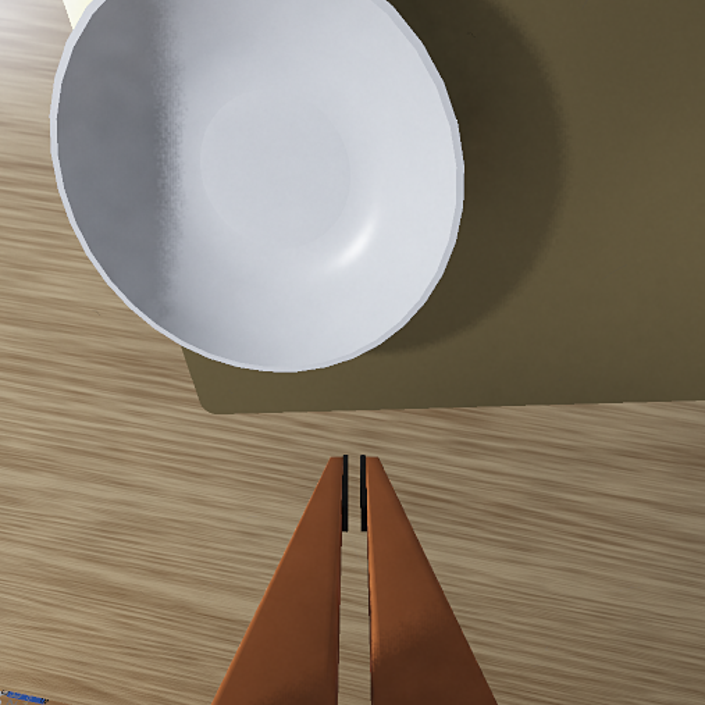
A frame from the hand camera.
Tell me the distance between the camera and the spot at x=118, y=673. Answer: That's 0.558m.
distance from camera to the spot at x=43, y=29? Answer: 0.253m.
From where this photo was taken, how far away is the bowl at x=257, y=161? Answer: Its depth is about 0.266m.
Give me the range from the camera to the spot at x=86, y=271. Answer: Approximately 0.316m.
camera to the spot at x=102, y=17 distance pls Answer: That's 0.210m.
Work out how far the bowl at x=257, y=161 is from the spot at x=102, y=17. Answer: Approximately 0.083m.
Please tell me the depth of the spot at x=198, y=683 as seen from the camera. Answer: I'd say 0.546m.
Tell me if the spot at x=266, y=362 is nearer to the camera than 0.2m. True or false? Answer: False.
